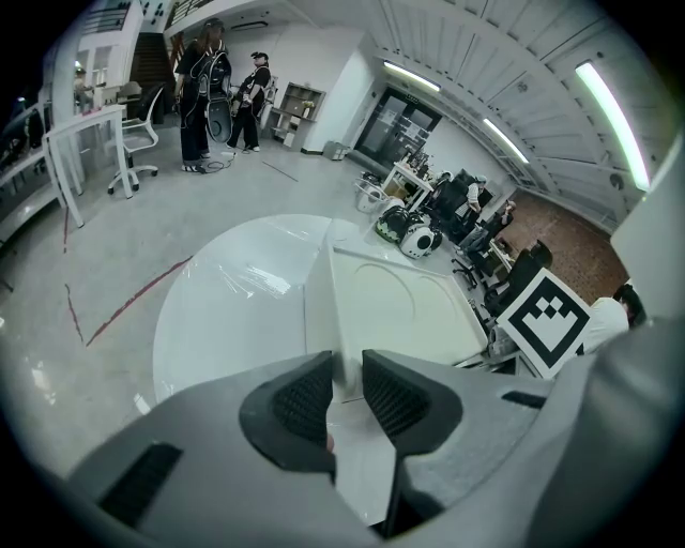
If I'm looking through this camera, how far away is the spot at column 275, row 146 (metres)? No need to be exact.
2.5 m

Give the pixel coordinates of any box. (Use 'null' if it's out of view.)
column 407, row 311

